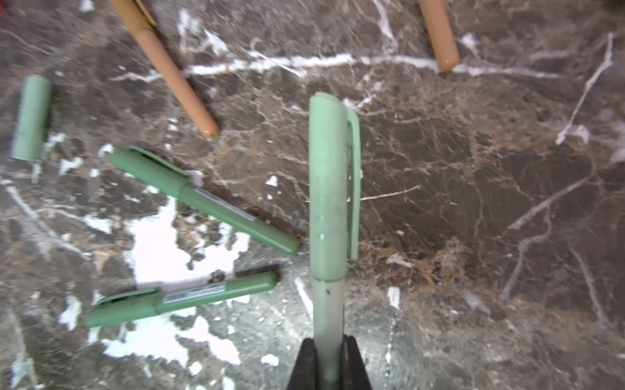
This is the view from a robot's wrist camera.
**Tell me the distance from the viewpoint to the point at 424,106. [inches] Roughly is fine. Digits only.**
5

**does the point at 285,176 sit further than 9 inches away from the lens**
No.

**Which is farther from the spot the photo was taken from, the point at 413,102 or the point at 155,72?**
point at 155,72

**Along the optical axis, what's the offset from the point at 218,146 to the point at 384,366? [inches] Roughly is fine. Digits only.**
-1

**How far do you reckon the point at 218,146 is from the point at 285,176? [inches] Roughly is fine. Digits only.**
2

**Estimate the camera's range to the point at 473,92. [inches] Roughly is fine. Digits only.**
5

